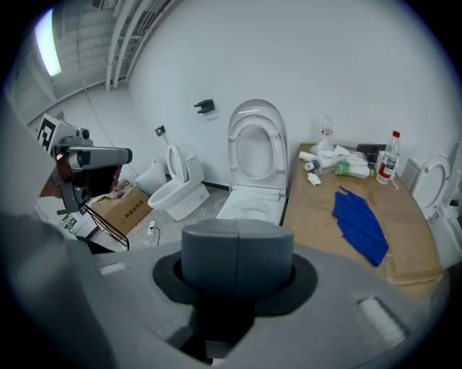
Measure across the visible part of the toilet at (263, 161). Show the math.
True span ~ 36.2 cm
Edge pixels: (228, 157), (286, 164)
Apparent span = sqrt((286 - 228)**2 + (164 - 157)**2) = 58 px
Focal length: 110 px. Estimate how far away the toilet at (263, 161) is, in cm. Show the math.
Depth = focal length * true span / apparent span = 110 * 36.2 / 58 = 68.7 cm
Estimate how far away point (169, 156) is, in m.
1.230
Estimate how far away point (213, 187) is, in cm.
167.9
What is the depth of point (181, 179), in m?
1.215
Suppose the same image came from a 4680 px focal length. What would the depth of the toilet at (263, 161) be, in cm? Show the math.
Depth = focal length * true span / apparent span = 4680 * 36.2 / 58 = 2921.0 cm
